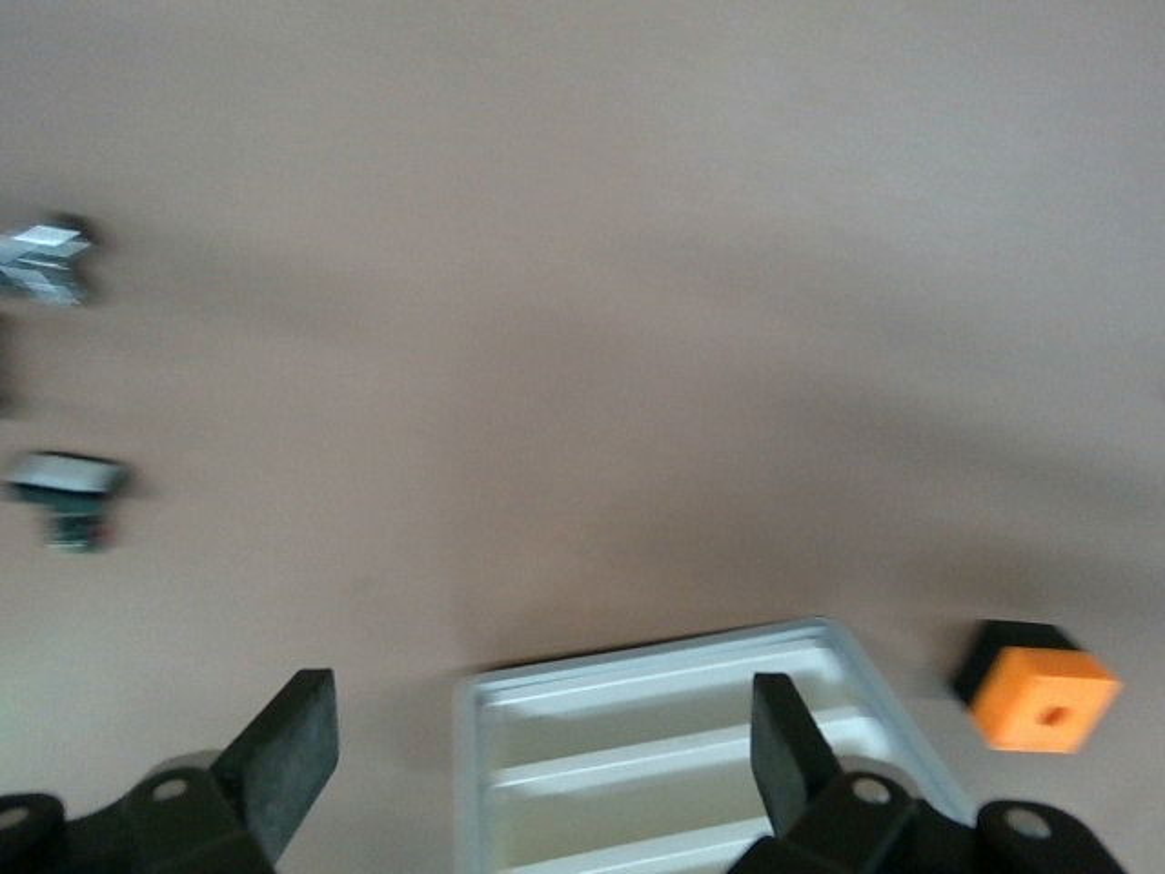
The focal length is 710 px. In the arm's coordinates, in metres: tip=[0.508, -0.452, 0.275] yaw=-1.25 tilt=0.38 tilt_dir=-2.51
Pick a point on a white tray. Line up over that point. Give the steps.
White tray: pixel (605, 763)
Spot straight below the gripper: (510, 347)
Gap right in the image ~ 0.041 m
Gap up in the image ~ -0.257 m
Image right, in the arm's axes = (cos(yaw), sin(yaw)) = (cos(-1.25), sin(-1.25)) = (0.315, -0.949)
Image up, in the arm's axes = (-sin(yaw), cos(yaw)) = (0.949, 0.315)
Move = gap right * image right + gap up * image up = 0.041 * (0.315, -0.949) + (-0.257) * (0.949, 0.315) = (-0.231, -0.120) m
Target = tip + move = (0.508, -0.452) + (-0.231, -0.120) = (0.277, -0.572) m
Distance to move = sqrt((-0.231)**2 + (-0.120)**2) = 0.260 m
Lined up before moving (within 0.02 m)? 0.260 >= 0.02, so no
